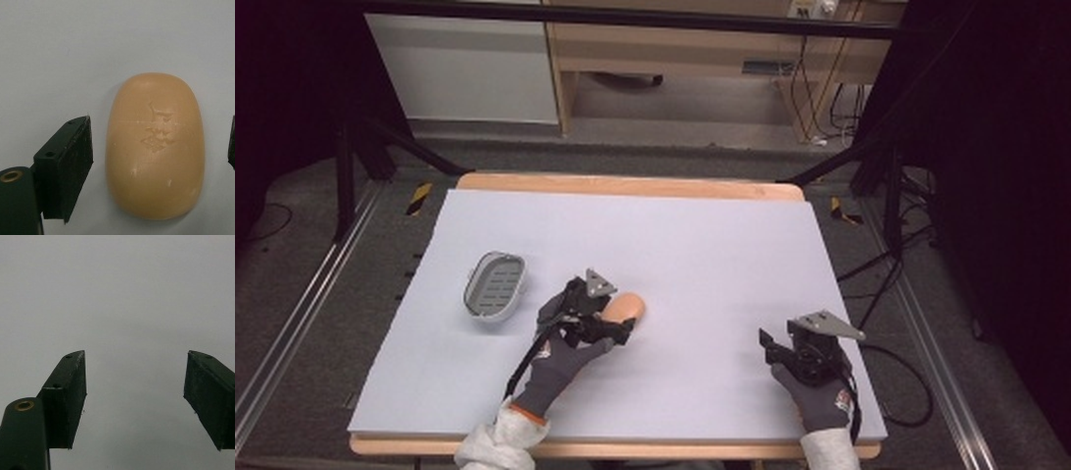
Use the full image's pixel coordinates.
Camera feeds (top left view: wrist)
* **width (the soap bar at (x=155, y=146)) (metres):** 0.054
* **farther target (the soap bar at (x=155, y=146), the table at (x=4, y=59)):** table
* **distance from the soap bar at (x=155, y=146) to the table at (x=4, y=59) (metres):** 0.147
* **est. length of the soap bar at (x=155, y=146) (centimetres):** 8.8
